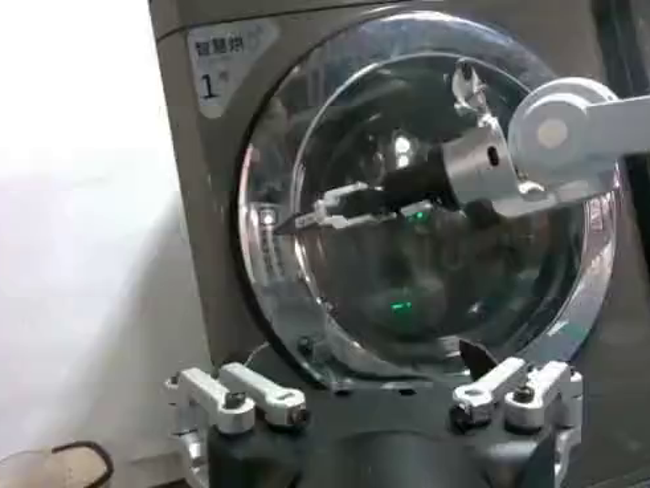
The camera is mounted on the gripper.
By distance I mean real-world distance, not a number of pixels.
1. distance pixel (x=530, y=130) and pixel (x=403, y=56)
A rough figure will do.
They're about 33 centimeters apart.
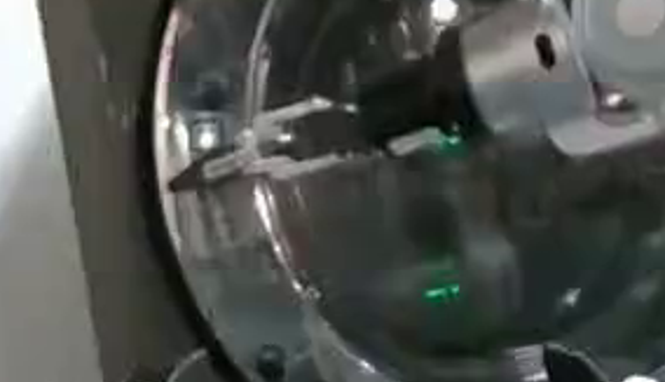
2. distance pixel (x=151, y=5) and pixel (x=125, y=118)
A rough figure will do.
They're about 10 centimeters apart.
